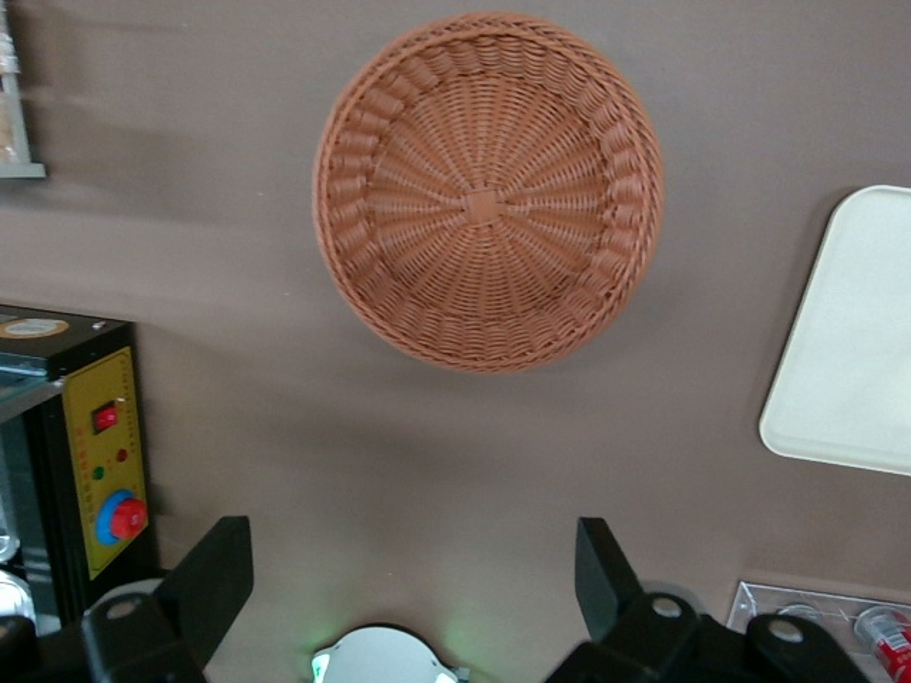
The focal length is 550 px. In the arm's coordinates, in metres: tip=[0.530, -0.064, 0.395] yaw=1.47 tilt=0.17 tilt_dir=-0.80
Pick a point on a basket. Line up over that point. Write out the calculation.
Basket: at (490, 192)
Going straight down, the gripper lands at: (489, 286)
Offset right in the image ≈ 0.001 m
Offset up in the image ≈ 0.087 m
Image right, in the arm's axes = (cos(yaw), sin(yaw)) = (cos(1.47), sin(1.47)) = (0.101, 0.995)
Image up, in the arm's axes = (-sin(yaw), cos(yaw)) = (-0.995, 0.101)
Move = offset right × image right + offset up × image up = 0.001 × (0.101, 0.995) + 0.087 × (-0.995, 0.101) = (-0.086, 0.010) m
Goal = tip + move = (0.530, -0.064) + (-0.086, 0.010) = (0.444, -0.054) m
Length of the move = √((-0.086)² + 0.010²) = 0.087 m
Lined up before the move (within 0.02 m)? 0.087 ≥ 0.02, so no
